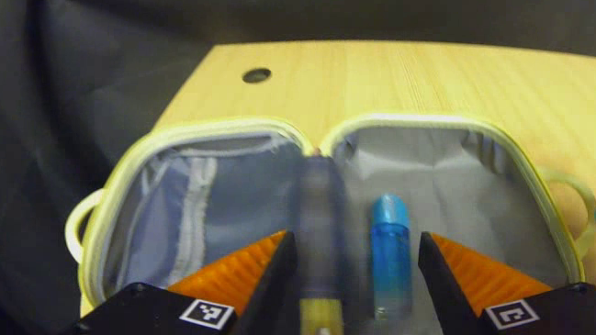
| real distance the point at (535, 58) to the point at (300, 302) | 0.77 m |
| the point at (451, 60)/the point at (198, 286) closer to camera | The point at (198, 286) |
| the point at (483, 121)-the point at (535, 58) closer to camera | The point at (483, 121) |
